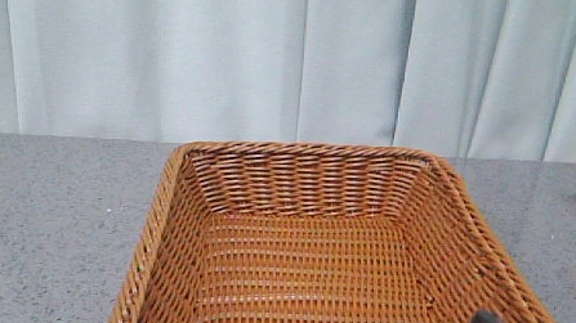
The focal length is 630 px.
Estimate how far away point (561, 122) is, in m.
0.754
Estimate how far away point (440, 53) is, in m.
0.693
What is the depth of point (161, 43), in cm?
68.6
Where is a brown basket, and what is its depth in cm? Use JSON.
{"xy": [309, 279], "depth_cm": 48.1}
